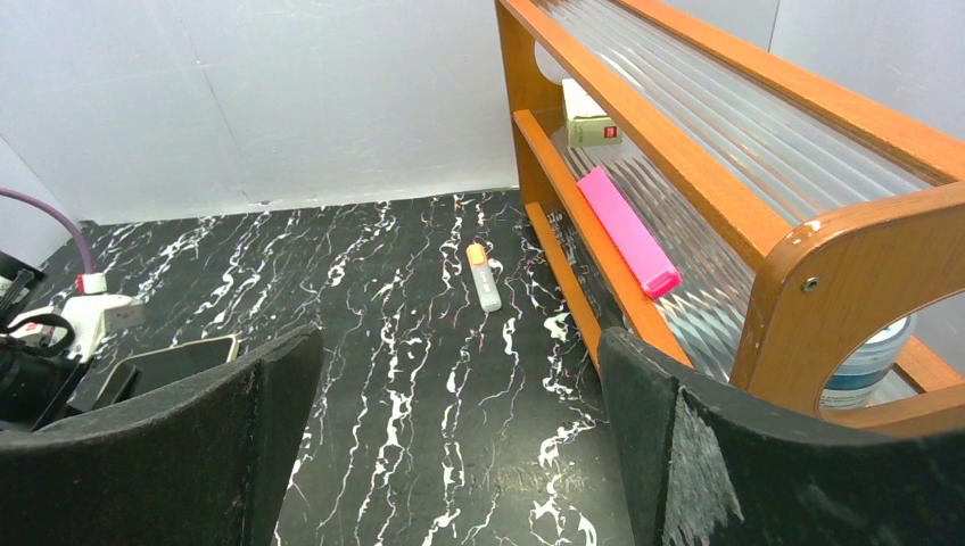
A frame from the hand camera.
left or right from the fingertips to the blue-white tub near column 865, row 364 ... right
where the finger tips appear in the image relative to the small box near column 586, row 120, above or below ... below
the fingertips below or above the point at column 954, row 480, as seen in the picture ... above
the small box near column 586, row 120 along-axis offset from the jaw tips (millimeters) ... 355
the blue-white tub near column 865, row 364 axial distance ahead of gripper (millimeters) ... 20
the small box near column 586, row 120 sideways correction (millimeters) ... right 116
